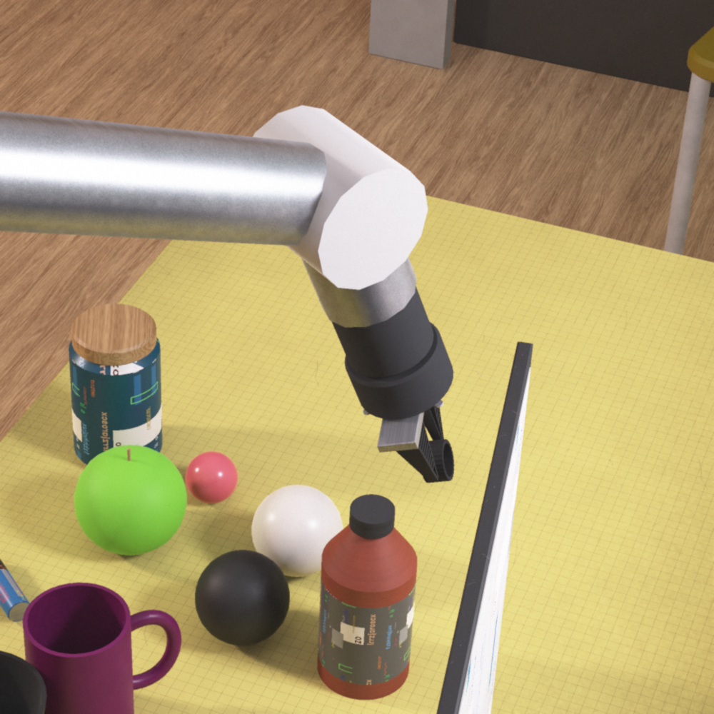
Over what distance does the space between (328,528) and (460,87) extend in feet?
7.354

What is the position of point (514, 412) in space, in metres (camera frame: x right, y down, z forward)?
(0.075, 0.026, 0.952)

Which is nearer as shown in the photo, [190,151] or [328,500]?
[190,151]

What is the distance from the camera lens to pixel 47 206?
892mm

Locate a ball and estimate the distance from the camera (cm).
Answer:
[242,597], 137.2 cm

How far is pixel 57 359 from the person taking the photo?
288.7 cm

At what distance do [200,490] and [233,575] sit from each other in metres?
0.148

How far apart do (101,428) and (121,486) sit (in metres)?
0.100

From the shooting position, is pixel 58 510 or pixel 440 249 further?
pixel 440 249

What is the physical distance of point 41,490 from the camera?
5.053 feet

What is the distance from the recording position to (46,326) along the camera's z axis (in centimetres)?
295.1

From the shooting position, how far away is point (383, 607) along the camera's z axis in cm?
132.7

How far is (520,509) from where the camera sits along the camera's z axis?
5.070 ft

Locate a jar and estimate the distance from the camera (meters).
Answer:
(115, 380), 1.500 meters

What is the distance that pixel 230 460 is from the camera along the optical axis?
1529 millimetres

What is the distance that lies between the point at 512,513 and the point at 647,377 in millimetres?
680

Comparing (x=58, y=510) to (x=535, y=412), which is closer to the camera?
(x=58, y=510)

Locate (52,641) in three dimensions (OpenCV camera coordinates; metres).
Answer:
(-0.203, 0.190, 1.338)

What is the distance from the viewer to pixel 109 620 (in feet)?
4.363
